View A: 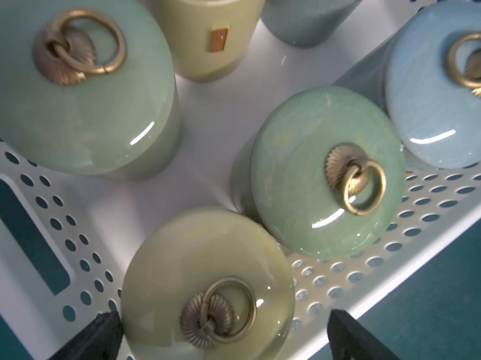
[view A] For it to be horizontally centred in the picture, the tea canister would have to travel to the right.
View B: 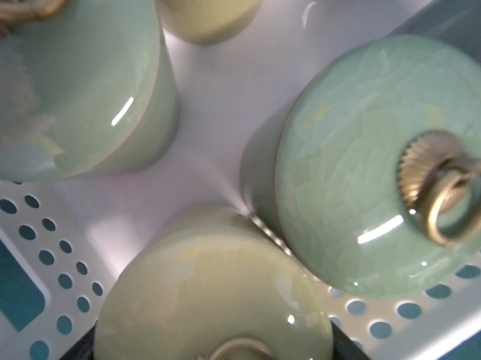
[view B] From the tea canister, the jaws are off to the left as seen in the photo.
